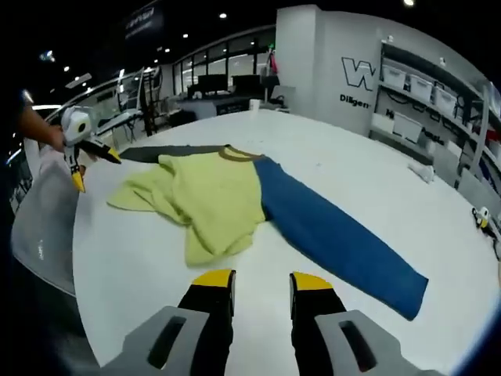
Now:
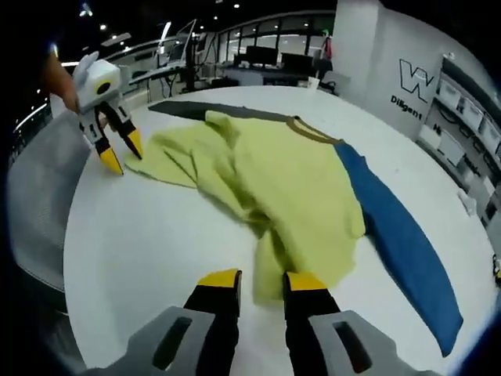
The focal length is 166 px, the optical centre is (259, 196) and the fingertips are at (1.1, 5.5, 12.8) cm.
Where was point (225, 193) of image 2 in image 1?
[171, 211]
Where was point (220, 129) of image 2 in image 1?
[168, 168]
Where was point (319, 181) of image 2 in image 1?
[233, 191]
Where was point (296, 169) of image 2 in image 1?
[217, 187]
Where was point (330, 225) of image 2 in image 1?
[235, 218]
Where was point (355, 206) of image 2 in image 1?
[258, 202]
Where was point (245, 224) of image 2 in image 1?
[183, 226]
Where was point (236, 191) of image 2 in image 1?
[175, 208]
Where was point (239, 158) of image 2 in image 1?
[174, 188]
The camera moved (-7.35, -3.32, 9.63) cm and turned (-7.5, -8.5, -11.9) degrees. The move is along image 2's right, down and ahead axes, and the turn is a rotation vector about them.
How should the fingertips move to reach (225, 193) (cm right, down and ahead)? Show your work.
In image 1: (171, 211)
Lens distortion: too large to triangulate
Depth ≈ 16.5 cm
Right of the camera = (x − centre x) × depth / focal length = (225 − 259) × 16.5 / 166 = -3.4 cm
Down from the camera = (y − centre y) × depth / focal length = (193 − 196) × 16.5 / 166 = -0.3 cm
Offset = (right, down, depth) − fingertips = (-3.4, -0.3, 16.5) − (1.1, 5.5, 12.8) = (-4.5, -5.8, 3.7) cm
Between the fingers? no
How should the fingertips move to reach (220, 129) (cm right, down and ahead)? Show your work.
In image 1: (168, 168)
Lens distortion: too large to triangulate
Depth ≈ 27.5 cm
Right of the camera ≈ -7.0 cm
Down from the camera ≈ -11.9 cm
Offset = (right, down, depth) − fingertips = (-7.0, -11.9, 27.5) − (1.1, 5.5, 12.8) = (-8.1, -17.4, 14.7) cm
Between the fingers? no
